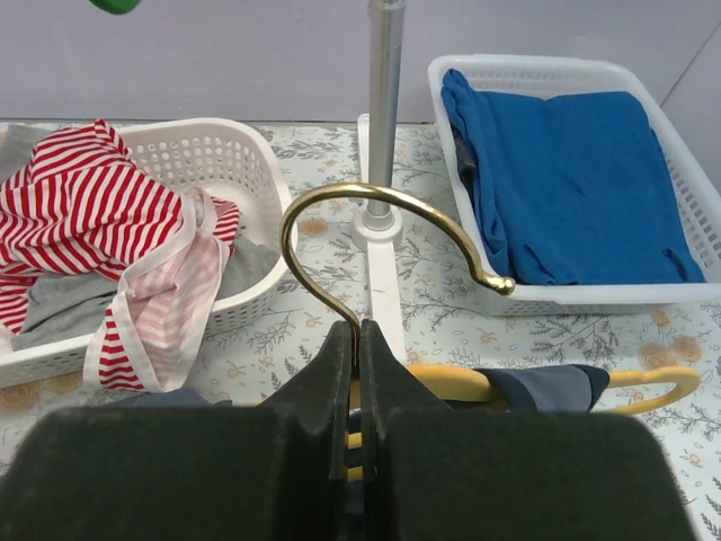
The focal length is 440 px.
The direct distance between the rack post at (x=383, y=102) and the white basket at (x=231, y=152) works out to 21.0cm.
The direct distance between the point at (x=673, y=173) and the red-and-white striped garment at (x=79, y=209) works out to 57.8cm.
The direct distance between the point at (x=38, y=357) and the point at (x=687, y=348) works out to 59.6cm.
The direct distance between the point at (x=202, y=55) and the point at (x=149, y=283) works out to 36.6cm.
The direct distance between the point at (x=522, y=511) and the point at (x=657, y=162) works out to 56.6cm.
